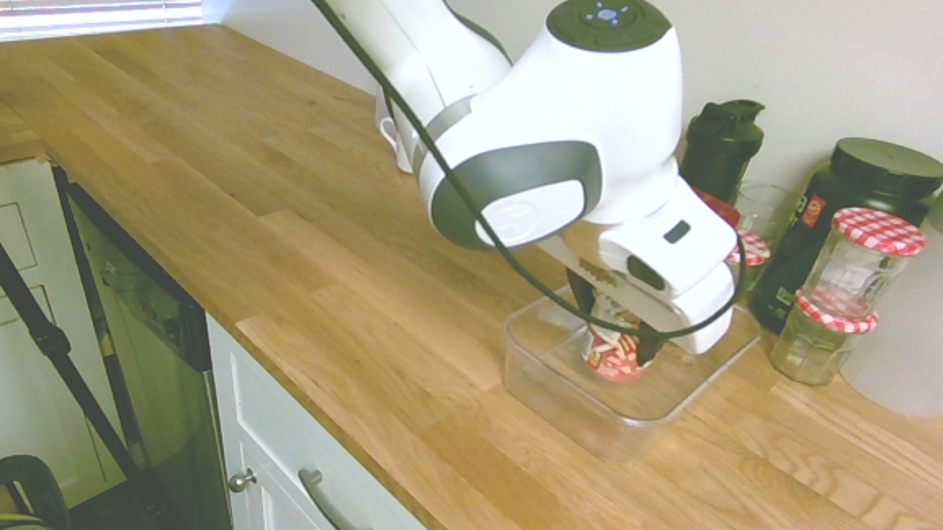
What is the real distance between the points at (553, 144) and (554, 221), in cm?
5.0
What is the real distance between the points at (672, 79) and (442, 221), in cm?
15.6
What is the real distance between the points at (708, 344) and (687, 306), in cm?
5.2
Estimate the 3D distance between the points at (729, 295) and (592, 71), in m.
0.207
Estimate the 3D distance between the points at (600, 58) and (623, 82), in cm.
2.0
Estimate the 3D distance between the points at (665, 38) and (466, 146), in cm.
12.4
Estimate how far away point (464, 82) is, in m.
0.414
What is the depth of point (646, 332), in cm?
55.7
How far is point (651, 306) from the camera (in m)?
0.506
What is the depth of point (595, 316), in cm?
64.1
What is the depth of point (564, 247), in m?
0.563
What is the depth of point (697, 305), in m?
0.452
